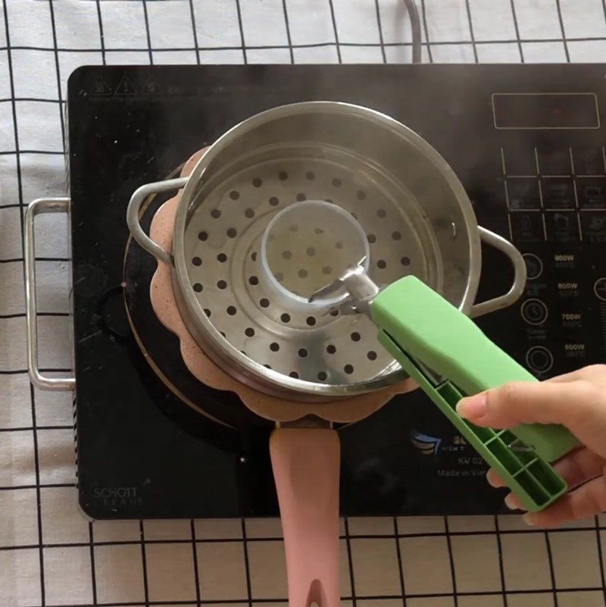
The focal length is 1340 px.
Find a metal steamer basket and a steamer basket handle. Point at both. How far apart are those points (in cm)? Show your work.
Metal steamer basket: pixel (348, 180), depth ≈ 86.7 cm
Steamer basket handle: pixel (516, 275), depth ≈ 79.3 cm
Offset across the image ≈ 11.6 cm
Depth offset = 86.7 - 79.3 = 7.4 cm
Total distance = sqrt(offset across the image^2 + depth offset^2) = sqrt(11.6^2 + 7.4^2) = 13.8 cm
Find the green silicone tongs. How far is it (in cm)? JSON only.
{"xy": [462, 376], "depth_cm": 67.3}
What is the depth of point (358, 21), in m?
0.965
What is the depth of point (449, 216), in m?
0.822
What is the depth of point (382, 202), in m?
0.866
